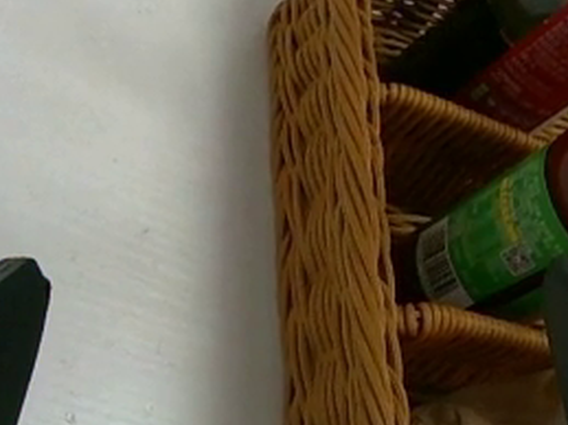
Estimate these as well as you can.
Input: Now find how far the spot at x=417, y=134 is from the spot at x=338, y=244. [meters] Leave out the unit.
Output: 0.070
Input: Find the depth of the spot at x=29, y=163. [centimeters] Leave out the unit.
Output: 28.3
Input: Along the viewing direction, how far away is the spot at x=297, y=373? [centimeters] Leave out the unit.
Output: 28.4
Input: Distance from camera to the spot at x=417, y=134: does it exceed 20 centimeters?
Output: Yes.
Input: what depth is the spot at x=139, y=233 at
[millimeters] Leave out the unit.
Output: 293
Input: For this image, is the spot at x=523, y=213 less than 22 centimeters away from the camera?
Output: No.
